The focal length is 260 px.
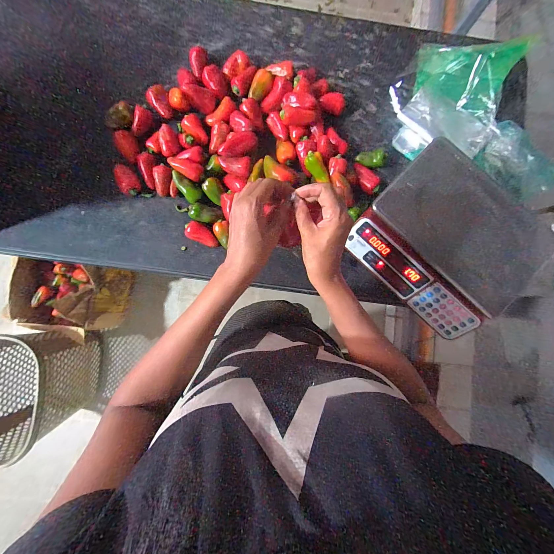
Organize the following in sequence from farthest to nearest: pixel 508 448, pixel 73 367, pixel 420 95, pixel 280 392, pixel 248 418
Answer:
pixel 73 367 > pixel 508 448 > pixel 420 95 > pixel 280 392 > pixel 248 418

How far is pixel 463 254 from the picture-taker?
0.54 metres

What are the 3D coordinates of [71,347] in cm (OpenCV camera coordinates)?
(-87.3, 29.9, 108.2)

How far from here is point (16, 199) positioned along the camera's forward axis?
2.036 ft

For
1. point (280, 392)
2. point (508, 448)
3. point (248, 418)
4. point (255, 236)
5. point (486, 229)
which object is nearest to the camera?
point (248, 418)

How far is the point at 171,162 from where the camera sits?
0.58m

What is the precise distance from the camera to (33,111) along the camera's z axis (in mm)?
611

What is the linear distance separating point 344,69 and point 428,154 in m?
0.35

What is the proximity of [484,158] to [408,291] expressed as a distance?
38.1 centimetres

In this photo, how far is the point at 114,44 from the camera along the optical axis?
25.49 inches

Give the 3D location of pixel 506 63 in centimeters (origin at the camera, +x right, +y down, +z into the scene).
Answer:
(51.5, -48.0, 57.2)

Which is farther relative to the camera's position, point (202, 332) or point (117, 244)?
point (117, 244)

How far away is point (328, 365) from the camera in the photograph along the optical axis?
26.6cm

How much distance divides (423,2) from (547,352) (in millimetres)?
1748

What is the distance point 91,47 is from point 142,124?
0.25 m

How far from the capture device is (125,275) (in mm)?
1165

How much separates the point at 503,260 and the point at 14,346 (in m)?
1.64

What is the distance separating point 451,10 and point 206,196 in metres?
1.59

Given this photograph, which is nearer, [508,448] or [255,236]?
[255,236]

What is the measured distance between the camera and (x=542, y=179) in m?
0.62

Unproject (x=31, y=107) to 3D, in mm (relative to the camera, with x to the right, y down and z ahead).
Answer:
(-583, -404, 606)

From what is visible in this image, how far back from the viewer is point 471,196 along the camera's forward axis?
21.18 inches
